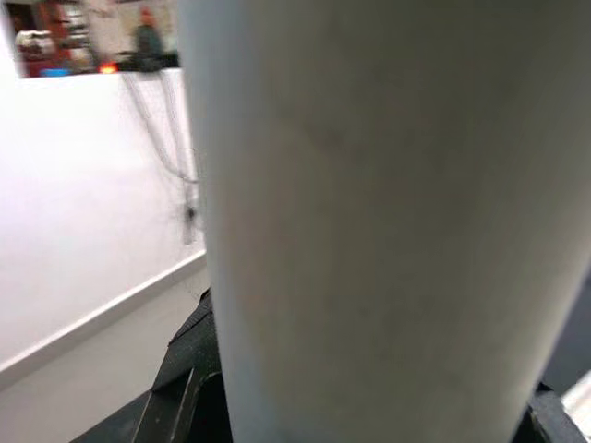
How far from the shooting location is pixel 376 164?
37 millimetres

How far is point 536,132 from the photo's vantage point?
35mm

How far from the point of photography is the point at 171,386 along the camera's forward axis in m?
0.064

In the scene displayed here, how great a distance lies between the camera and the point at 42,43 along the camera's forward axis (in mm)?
945

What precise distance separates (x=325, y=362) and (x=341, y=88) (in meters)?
0.034

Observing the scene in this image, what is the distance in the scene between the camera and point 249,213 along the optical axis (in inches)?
1.77

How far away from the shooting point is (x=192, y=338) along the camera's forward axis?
0.074 m

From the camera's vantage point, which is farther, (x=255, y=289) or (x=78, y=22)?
(x=78, y=22)

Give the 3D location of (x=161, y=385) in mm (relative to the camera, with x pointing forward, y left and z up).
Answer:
(65, 23, -29)

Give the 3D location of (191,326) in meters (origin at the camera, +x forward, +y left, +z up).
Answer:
(0.080, 0.022, -0.023)

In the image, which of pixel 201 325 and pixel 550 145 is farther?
pixel 201 325

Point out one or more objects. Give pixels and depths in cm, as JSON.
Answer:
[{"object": "tube", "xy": [369, 221], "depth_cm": 4.0}]

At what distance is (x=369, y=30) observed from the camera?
1.29 inches

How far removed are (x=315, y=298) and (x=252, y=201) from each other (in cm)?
1.4

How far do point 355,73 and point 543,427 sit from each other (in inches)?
2.46

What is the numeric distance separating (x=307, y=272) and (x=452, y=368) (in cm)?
2.3

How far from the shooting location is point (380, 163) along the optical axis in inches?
1.47
